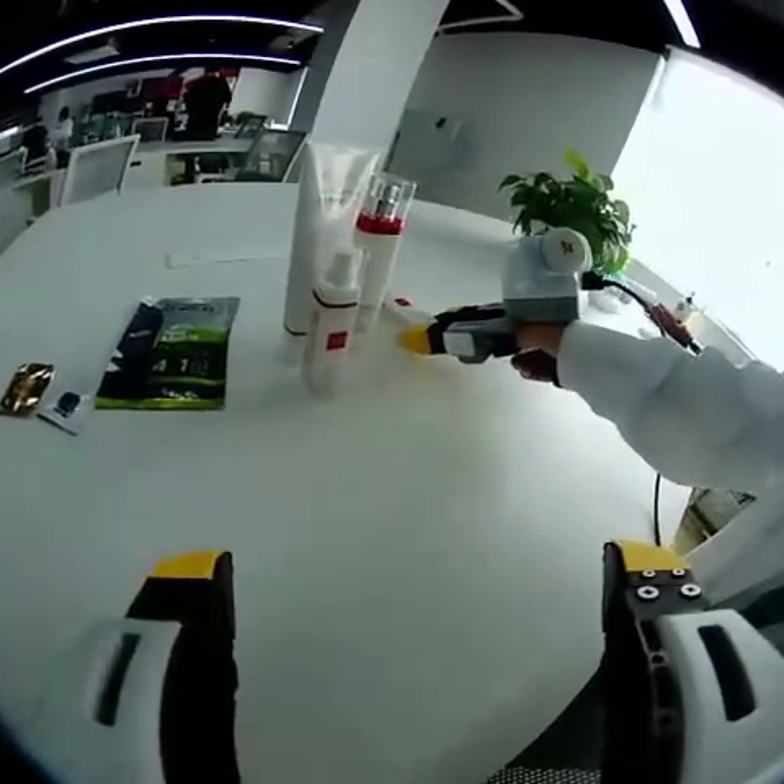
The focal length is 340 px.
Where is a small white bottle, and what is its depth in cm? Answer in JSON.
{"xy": [337, 294], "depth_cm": 21.7}
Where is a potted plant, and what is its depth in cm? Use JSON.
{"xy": [575, 203], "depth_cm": 72.9}
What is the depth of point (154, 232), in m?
0.40
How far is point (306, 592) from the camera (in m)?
0.16
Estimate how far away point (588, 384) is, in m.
0.24
